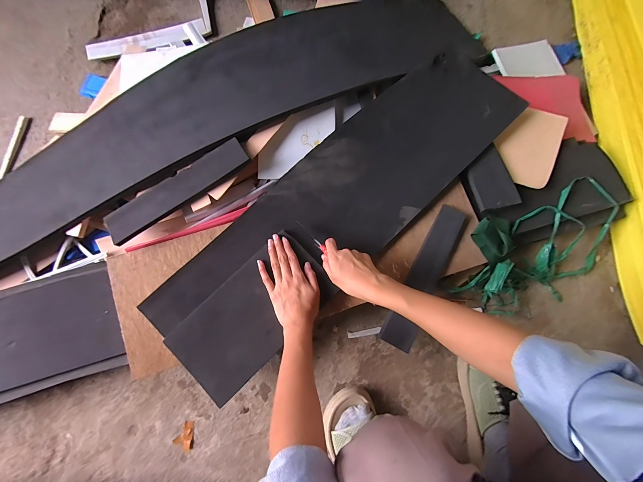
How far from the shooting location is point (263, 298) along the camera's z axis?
481 millimetres

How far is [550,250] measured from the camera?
553mm

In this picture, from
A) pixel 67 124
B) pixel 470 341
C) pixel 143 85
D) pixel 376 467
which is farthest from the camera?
pixel 67 124

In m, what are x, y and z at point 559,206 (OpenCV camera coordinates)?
(0.478, -0.069, 0.550)

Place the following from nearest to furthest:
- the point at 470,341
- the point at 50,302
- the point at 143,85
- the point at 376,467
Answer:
the point at 376,467 < the point at 470,341 < the point at 50,302 < the point at 143,85

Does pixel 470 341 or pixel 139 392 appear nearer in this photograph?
pixel 470 341

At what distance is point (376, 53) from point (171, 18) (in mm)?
545

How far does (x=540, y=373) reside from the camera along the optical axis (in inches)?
10.41

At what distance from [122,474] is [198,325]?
1.081 feet

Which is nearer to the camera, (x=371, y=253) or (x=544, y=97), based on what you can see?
(x=371, y=253)

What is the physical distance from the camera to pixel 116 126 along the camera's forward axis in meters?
0.538

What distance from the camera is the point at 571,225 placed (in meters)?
0.556

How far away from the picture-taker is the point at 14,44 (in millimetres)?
678

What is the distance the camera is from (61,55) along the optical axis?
2.215ft

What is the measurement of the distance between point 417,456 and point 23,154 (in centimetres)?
92.4

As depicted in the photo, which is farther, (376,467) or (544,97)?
(544,97)

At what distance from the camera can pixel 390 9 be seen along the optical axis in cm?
69.4

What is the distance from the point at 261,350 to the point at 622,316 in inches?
30.00

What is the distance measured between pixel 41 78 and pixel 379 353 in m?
1.014

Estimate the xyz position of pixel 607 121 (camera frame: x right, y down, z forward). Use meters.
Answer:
(0.665, -0.279, 0.639)

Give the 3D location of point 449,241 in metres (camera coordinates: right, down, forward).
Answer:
(0.247, 0.002, 0.529)

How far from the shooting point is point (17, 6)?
695 mm

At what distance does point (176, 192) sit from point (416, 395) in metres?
0.607
